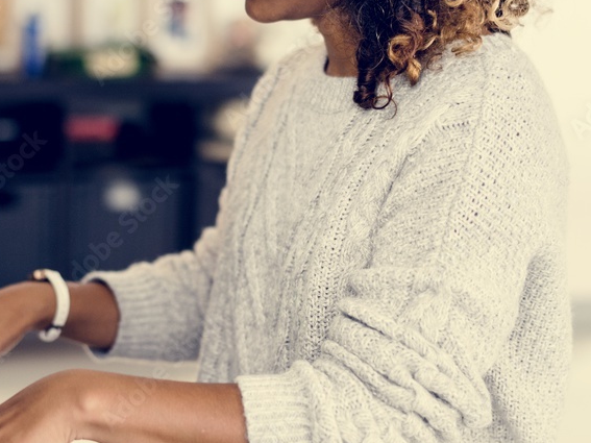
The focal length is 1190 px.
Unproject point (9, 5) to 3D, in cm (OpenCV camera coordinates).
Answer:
(-107, -81, 439)

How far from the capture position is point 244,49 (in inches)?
183

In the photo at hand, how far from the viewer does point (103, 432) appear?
3.43 ft

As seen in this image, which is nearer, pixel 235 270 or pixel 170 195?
pixel 235 270

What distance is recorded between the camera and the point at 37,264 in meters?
4.17

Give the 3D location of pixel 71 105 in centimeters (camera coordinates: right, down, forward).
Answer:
(-80, -41, 421)

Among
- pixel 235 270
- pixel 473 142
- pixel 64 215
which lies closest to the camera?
pixel 473 142

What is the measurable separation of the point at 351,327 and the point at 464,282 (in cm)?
12

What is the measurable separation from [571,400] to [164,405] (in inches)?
126

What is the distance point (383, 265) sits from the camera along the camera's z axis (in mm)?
1197

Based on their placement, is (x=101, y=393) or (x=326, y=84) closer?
(x=101, y=393)

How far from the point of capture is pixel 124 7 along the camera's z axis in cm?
456

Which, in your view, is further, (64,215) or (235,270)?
(64,215)

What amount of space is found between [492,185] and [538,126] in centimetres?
11

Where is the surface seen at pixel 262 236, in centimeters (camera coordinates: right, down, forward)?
(-4, 2, 142)

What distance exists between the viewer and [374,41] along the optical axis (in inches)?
52.7

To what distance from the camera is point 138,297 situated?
1615 millimetres

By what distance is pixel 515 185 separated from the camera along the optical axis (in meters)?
1.22

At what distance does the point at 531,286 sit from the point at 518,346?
0.22ft

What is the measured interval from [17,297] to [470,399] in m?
0.64

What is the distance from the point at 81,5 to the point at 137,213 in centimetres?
86

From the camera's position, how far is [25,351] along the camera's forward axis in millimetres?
4167

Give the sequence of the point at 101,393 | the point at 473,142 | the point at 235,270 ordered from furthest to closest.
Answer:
the point at 235,270 > the point at 473,142 > the point at 101,393
